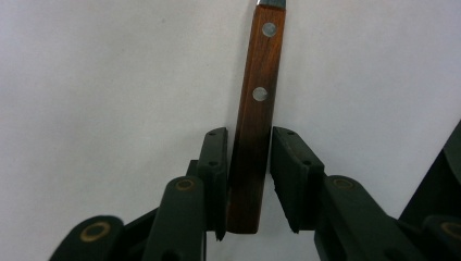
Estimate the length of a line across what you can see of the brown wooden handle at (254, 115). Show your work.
True size ≈ 1.3 cm
Endpoints: (238, 113), (272, 118)
Apparent size = √((272 − 238)² + (118 − 113)²) = 34 px
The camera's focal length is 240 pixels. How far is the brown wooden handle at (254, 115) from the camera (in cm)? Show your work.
Depth = focal length × true size / apparent size = 240 × 1.3 / 34 = 9.2 cm
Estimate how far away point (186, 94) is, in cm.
10.7
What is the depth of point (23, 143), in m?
0.11
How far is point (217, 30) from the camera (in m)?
0.10
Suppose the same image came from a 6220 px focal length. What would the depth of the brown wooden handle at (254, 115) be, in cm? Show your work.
Depth = focal length × true size / apparent size = 6220 × 1.3 / 34 = 237.8 cm
